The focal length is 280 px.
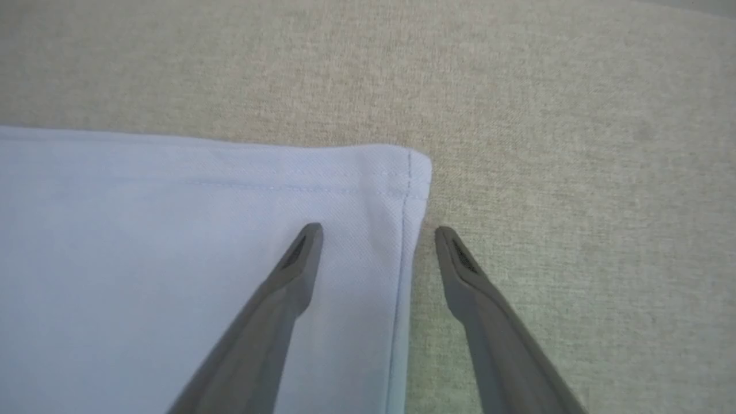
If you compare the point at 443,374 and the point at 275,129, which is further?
the point at 275,129

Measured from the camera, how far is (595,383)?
0.103 meters

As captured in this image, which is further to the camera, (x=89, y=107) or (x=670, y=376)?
(x=89, y=107)

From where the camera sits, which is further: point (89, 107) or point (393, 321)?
point (89, 107)

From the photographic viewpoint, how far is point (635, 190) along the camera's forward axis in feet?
0.382

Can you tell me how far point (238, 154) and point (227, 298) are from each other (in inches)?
2.36

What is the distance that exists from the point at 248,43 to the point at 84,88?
0.084 m

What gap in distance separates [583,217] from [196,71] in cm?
18.4

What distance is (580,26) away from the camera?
13.6 centimetres

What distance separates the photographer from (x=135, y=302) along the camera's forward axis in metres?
0.112

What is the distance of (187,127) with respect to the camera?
4.94 inches

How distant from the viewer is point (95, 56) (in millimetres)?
137

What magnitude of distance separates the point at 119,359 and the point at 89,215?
0.206ft

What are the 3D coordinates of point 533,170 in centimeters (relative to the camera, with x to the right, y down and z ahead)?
(7.0, -1.5, 11.9)

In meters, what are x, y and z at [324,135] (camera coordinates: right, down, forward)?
(-0.019, -0.030, 0.124)

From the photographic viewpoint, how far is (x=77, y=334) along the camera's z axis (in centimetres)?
10.6

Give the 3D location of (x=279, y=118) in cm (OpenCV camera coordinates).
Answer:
(-4.0, -3.9, 12.6)

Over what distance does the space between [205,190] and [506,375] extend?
4.88 inches

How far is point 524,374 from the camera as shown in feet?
0.196

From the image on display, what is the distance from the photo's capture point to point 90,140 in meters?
0.125

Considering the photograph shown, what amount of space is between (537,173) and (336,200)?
0.086m
